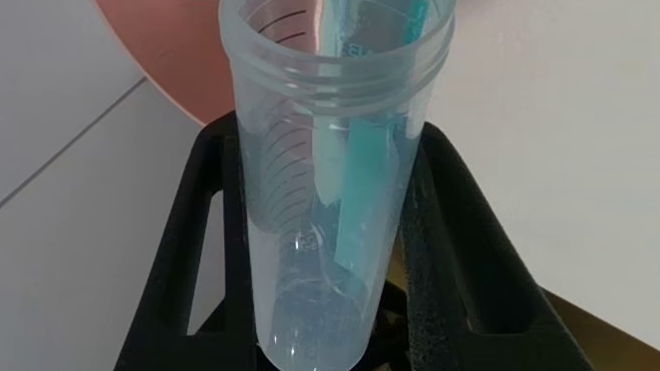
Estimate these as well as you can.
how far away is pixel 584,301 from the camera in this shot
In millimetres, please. 357 mm
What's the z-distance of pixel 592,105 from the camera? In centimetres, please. 26.6 cm
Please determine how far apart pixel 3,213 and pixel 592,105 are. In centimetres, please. 31.9 cm
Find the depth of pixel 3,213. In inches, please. 14.4 in
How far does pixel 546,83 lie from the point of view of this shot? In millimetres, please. 272 mm
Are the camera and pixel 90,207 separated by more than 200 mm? Yep
